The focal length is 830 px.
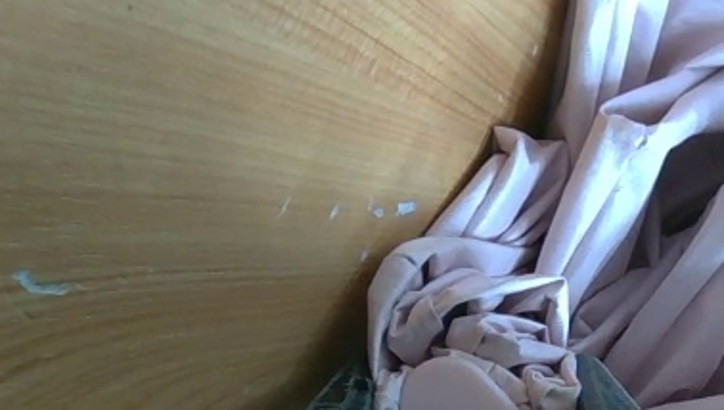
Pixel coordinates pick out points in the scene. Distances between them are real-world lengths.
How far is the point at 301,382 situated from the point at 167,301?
1.81 inches

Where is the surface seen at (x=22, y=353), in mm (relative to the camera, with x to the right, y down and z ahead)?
(-30, 13, 77)

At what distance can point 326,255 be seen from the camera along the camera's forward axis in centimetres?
12.5

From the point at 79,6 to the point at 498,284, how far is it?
0.09 meters

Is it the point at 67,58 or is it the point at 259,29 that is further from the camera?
the point at 259,29

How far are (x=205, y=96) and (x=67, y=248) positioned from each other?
20 mm

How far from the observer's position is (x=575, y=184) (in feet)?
0.51

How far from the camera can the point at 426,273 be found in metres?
0.15

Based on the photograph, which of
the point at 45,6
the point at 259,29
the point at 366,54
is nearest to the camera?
the point at 45,6

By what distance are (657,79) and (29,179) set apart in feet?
0.48

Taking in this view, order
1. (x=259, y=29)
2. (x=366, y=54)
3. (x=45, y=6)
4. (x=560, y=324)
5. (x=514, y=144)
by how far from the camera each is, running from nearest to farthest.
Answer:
(x=45, y=6) < (x=259, y=29) < (x=366, y=54) < (x=560, y=324) < (x=514, y=144)

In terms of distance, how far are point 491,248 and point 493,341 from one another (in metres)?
0.03

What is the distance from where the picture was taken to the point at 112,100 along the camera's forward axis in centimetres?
7.5

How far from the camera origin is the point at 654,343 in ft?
0.52

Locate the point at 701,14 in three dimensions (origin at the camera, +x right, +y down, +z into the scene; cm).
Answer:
(7.4, -4.2, 17.5)

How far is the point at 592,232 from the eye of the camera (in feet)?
0.52

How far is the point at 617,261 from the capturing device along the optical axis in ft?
0.55

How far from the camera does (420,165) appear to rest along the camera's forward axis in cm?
14.4

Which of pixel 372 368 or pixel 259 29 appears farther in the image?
pixel 372 368

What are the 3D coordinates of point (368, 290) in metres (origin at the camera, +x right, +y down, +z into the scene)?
(0.002, 0.014, 0.139)

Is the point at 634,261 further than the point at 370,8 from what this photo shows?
Yes

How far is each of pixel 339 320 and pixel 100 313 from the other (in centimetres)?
5.9

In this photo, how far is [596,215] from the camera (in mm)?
157
